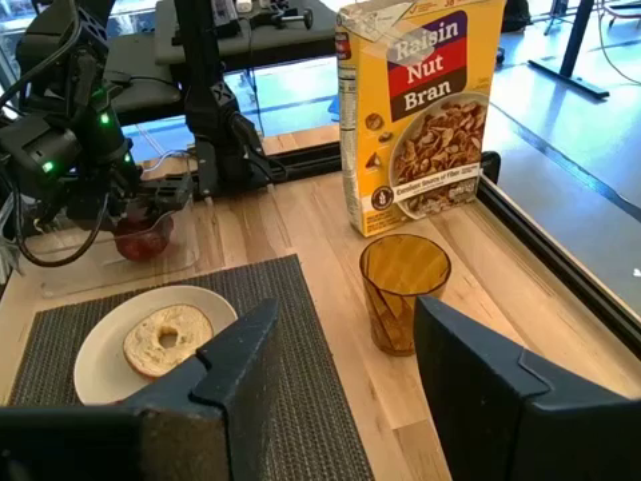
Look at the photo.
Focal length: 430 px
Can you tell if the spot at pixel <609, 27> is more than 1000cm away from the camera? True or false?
false

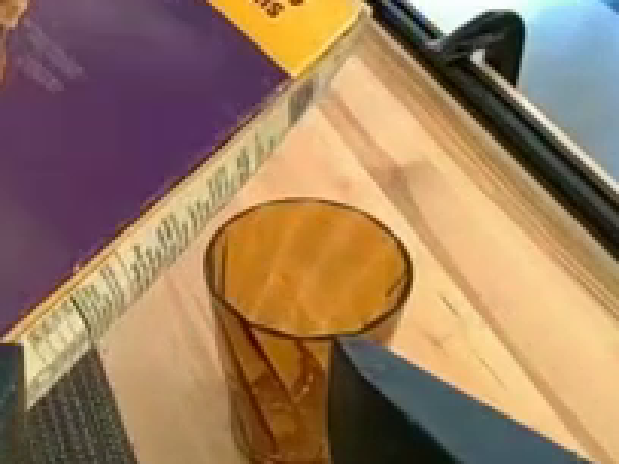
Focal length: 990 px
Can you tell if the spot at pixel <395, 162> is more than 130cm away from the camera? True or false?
false

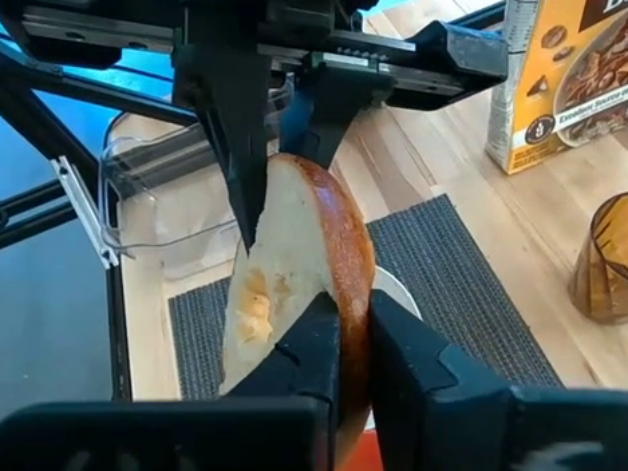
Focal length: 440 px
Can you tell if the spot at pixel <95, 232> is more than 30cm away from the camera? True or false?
true

